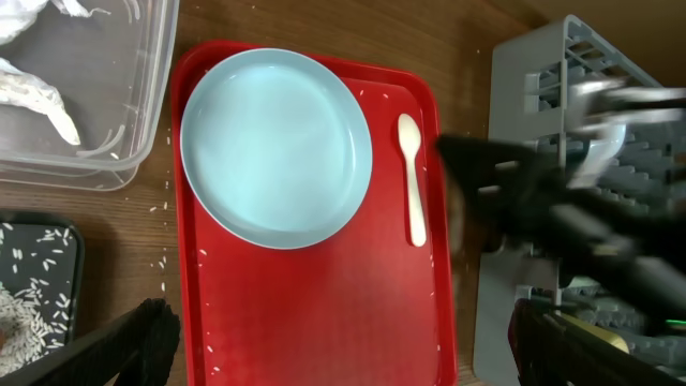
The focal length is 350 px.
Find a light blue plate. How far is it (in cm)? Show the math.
Location: (277, 140)
Endpoints: (276, 49), (276, 248)
Size in the image = 248 - 49 = 199 px
Actual size ≈ 18.2 cm
Distance = focal length × actual size / size in the image = 350 × 18.2 / 199 = 32.0 cm
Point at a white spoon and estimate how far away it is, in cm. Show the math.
Location: (408, 130)
Endpoints: (408, 114), (418, 246)
Size in the image = √((418 - 408)² + (246 - 114)²) = 132 px
Actual size ≈ 15.6 cm
Distance = focal length × actual size / size in the image = 350 × 15.6 / 132 = 41.4 cm
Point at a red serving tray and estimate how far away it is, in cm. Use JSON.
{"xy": [325, 314], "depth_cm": 35.1}
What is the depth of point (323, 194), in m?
0.351
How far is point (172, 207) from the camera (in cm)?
29.0
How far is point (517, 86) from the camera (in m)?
0.470
